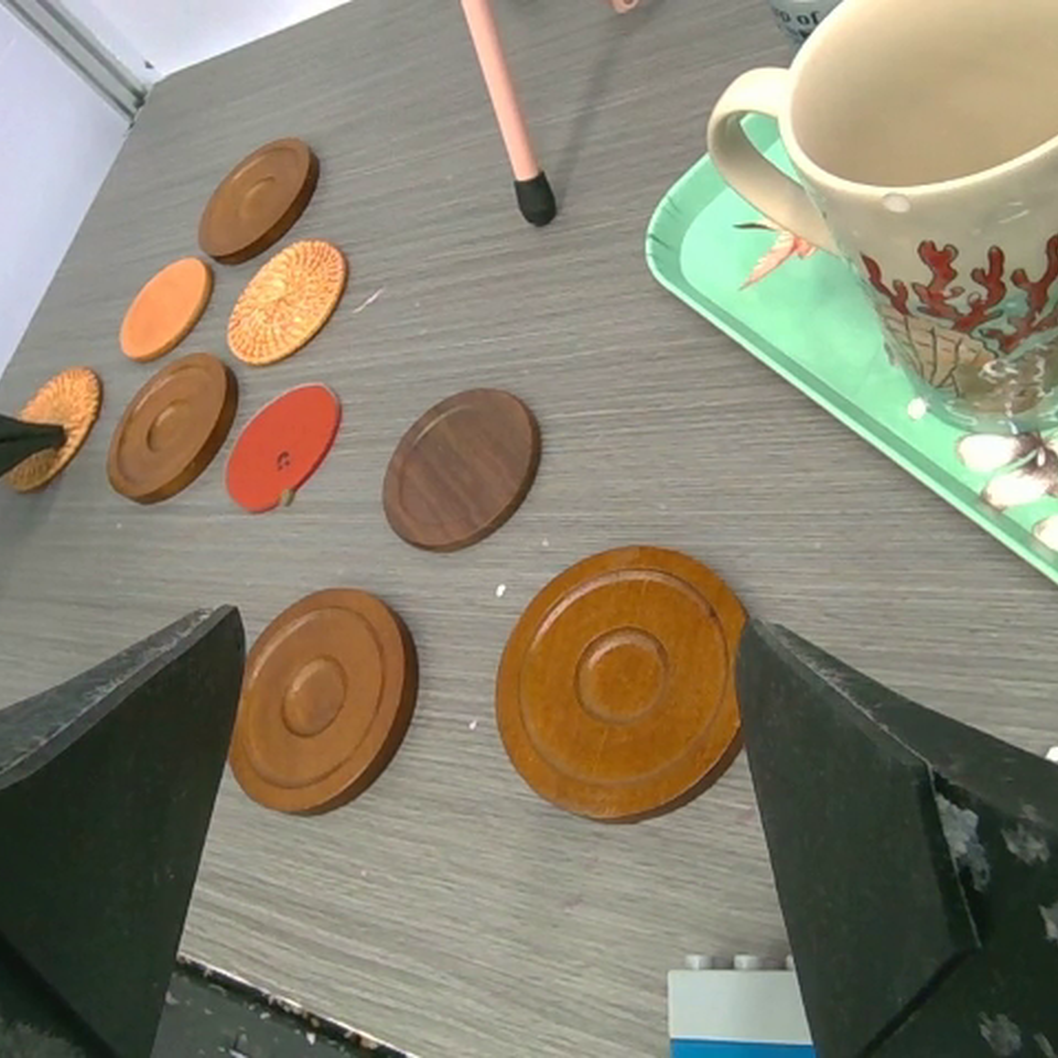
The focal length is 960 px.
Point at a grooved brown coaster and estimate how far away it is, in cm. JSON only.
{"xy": [263, 197], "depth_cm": 69.6}
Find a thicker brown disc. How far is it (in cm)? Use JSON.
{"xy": [613, 695], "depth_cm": 37.4}
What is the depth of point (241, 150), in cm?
76.5
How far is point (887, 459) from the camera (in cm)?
36.4
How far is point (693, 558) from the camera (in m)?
0.389
